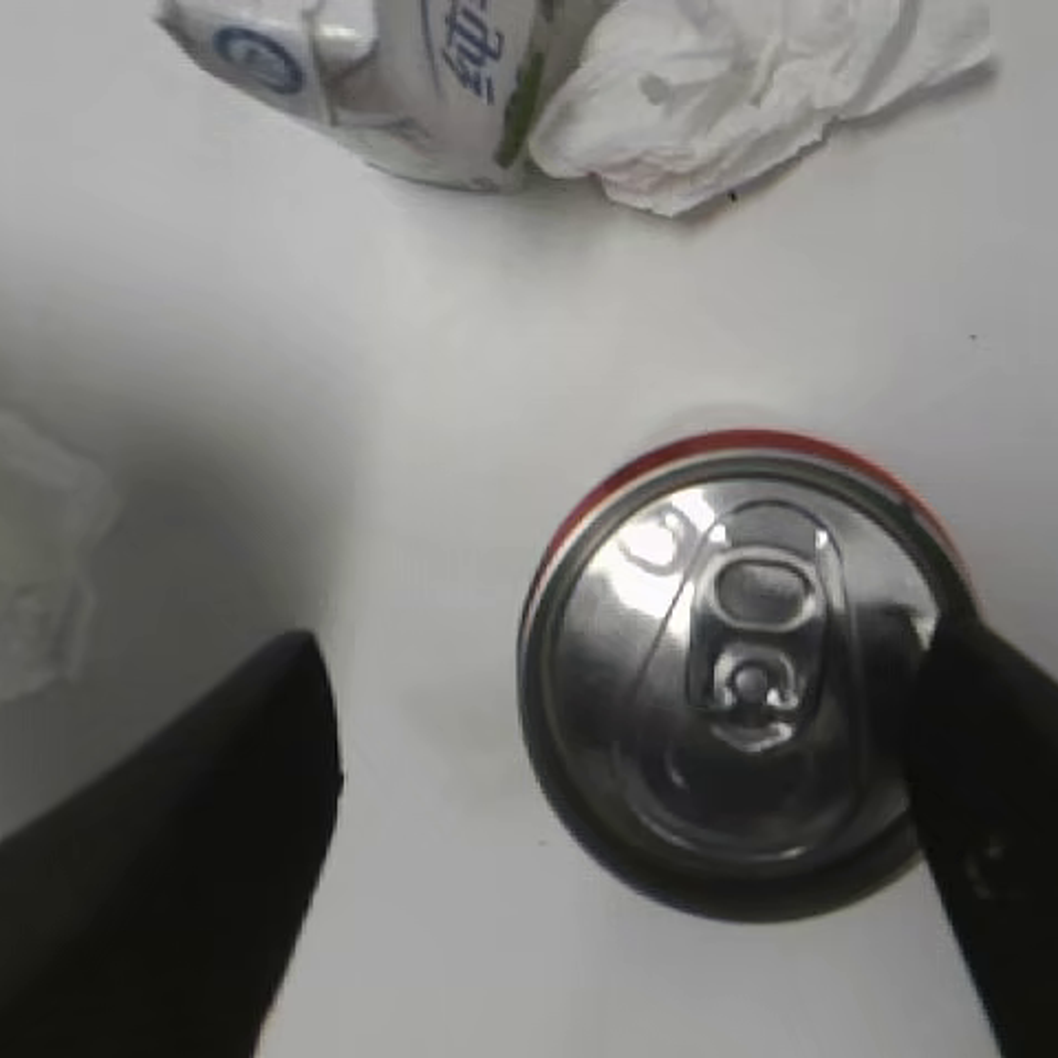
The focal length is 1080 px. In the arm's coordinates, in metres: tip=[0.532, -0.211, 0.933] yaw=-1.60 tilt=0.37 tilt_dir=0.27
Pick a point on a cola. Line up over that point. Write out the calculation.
Cola: pixel (730, 668)
Where the gripper would land: (632, 712)
Error right in the image ~ 0.011 m
Error up in the image ~ 0.005 m
Image right, in the arm's axes = (cos(yaw), sin(yaw)) = (cos(-1.60), sin(-1.60)) = (-0.029, -1.000)
Image up, in the arm's axes = (-sin(yaw), cos(yaw)) = (1.000, -0.029)
Move = error right * image right + error up * image up = 0.011 * (-0.029, -1.000) + 0.005 * (1.000, -0.029) = (0.005, -0.011) m
Goal = tip + move = (0.532, -0.211) + (0.005, -0.011) = (0.537, -0.222) m
Length of the move = sqrt(0.005**2 + (-0.011)**2) = 0.012 m
Already lined up (within 0.02 m)? 0.012 < 0.02, so yes
